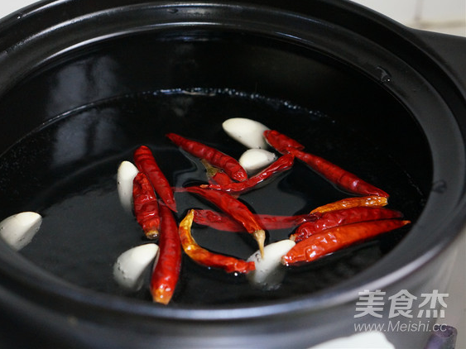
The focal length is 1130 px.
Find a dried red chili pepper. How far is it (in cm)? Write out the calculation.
Pixel: (338, 239)
Edge pixels: (281, 259), (409, 221)
Span in the image = sqrt((409 - 281)**2 + (259 - 221)**2) = 134 px
Actual span ~ 5.7 cm
Depth = focal length * actual span / span in the image = 1130 * 5.7 / 134 = 48.1 cm
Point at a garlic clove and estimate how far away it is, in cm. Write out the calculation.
Pixel: (126, 184)
Edge pixels: (126, 210), (127, 160)
Span in the image = sqrt((127 - 126)**2 + (210 - 160)**2) = 50 px
Actual span ~ 2.3 cm
Depth = focal length * actual span / span in the image = 1130 * 2.3 / 50 = 52.0 cm
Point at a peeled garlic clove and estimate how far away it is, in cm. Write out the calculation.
Pixel: (269, 265)
Edge pixels: (257, 286), (285, 239)
Span in the image = sqrt((285 - 257)**2 + (286 - 239)**2) = 55 px
Actual span ~ 2.3 cm
Depth = focal length * actual span / span in the image = 1130 * 2.3 / 55 = 47.3 cm
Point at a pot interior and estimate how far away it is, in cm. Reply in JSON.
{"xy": [188, 101], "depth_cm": 58.5}
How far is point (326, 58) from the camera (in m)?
0.555
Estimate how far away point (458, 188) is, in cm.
45.2
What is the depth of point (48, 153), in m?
0.547
